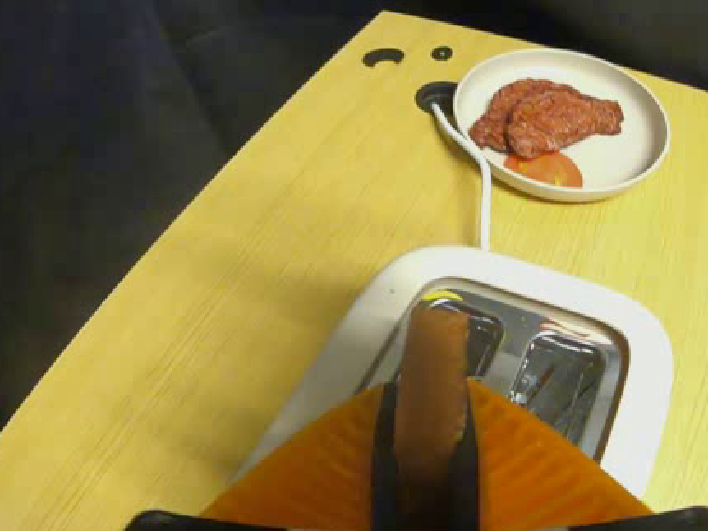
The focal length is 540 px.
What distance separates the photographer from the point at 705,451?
0.275 meters

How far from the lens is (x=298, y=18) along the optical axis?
680 mm

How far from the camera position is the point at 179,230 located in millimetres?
441

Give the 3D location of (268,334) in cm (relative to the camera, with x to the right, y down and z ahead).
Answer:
(-6.1, 5.7, 37.6)

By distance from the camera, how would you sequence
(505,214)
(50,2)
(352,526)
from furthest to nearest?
1. (50,2)
2. (505,214)
3. (352,526)

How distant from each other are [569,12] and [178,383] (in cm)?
56.5

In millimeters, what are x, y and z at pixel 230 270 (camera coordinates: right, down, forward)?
(-96, 6, 412)

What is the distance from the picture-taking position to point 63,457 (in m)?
0.329

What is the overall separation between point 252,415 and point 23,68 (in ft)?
1.754

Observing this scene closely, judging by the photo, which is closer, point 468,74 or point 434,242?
point 434,242

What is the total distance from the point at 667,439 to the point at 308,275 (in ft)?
0.925

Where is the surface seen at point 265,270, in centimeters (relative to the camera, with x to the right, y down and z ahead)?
(-6.8, 0.6, 40.8)

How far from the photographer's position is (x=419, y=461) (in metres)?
0.111

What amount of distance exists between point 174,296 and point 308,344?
0.383ft

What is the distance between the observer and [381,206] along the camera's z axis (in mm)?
424

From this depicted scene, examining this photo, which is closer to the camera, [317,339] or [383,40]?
[317,339]

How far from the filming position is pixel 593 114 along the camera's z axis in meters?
0.427

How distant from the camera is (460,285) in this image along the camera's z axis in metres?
0.202

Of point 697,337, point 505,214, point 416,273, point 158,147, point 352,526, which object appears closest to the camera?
point 352,526

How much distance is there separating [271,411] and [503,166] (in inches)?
11.22

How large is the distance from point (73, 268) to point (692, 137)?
2.653 feet

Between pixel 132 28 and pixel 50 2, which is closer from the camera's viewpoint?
pixel 50 2

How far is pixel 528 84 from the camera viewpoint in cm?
45.7
